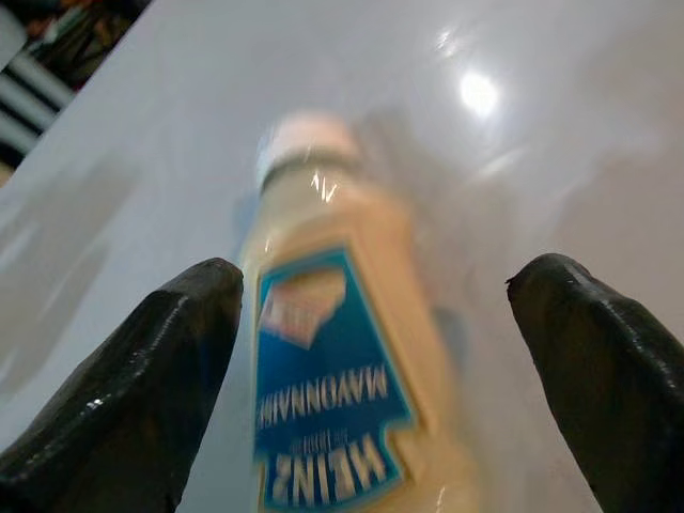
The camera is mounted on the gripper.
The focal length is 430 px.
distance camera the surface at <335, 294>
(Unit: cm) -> 11.2
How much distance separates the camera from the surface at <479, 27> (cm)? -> 22.0
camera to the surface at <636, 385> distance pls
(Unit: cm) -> 6.4
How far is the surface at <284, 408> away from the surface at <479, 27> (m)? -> 0.210
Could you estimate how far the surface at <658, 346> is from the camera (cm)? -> 6.4
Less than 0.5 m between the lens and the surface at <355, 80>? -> yes
